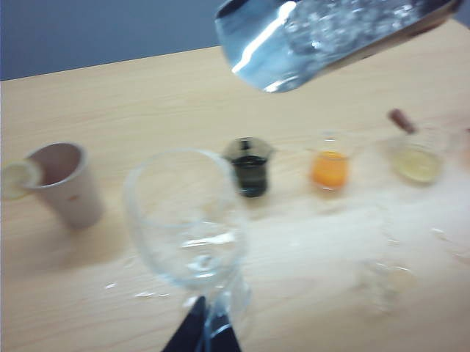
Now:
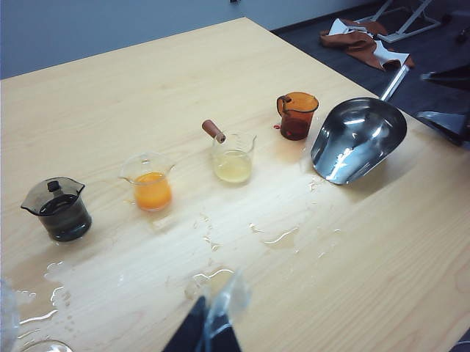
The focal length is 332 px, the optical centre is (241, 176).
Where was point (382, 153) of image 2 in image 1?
out of view
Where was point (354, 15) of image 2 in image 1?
out of view
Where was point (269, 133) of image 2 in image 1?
[462, 136]
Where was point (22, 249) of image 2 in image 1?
[209, 194]
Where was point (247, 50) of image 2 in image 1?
[437, 45]
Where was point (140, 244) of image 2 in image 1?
[313, 218]
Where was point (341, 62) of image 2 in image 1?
out of view
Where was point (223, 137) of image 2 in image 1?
[413, 129]
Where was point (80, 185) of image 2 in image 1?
[269, 149]
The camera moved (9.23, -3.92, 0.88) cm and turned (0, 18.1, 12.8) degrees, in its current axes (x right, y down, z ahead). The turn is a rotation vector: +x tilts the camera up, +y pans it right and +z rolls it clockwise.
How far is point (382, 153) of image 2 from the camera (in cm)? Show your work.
Match in image 1: out of view, so can't triangulate
Depth by eye ≈ 51.3 cm
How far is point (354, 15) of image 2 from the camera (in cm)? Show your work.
Match in image 1: out of view, so can't triangulate
Depth by eye ≈ 310.5 cm
